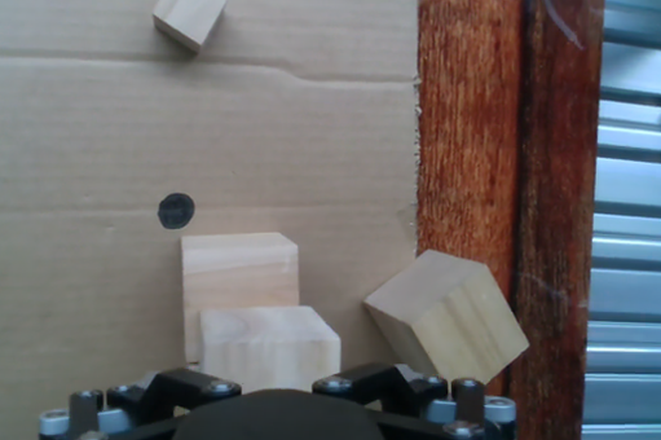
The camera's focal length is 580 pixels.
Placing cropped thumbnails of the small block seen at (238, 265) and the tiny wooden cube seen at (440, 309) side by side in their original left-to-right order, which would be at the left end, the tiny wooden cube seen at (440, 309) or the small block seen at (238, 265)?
the small block
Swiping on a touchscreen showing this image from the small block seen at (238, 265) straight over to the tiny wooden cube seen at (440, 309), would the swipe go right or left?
right
